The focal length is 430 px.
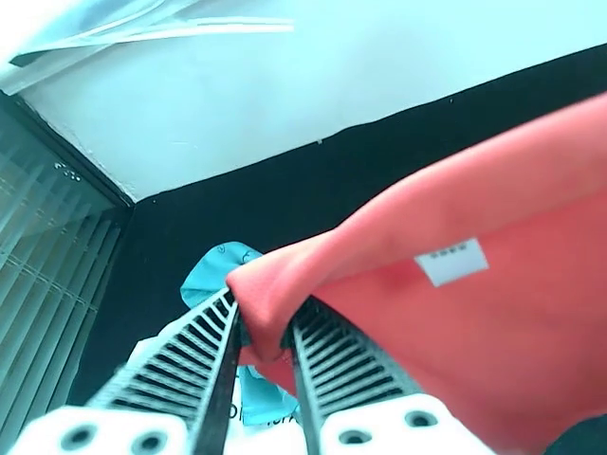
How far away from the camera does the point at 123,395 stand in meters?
0.083

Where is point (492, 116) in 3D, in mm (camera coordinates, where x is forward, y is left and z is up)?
(640, -282, 171)

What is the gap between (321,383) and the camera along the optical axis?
0.301ft

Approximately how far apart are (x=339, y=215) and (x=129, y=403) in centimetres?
58.3

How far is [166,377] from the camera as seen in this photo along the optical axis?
0.091 meters

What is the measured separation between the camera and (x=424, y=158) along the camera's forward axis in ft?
2.132

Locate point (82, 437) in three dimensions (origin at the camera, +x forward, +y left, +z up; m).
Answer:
(0.074, 0.038, -0.036)

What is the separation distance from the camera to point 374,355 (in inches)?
3.78

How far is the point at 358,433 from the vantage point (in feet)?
0.246

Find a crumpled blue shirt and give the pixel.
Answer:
(214,270)

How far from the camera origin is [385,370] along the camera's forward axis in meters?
0.092

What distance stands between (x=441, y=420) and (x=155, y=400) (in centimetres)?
5.4

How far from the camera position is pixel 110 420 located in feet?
0.241
